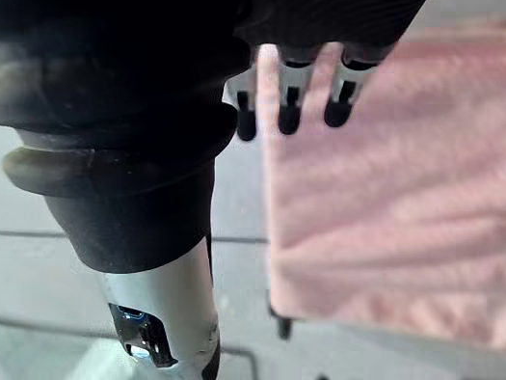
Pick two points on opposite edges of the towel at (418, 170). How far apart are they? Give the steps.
Physical size ≈ 31.1 cm
Endpoints: (418, 33), (418, 334)
Size in pixels = 334 - 33 = 301 px
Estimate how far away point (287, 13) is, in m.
0.071
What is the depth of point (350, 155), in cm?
28.5
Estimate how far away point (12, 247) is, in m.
0.519
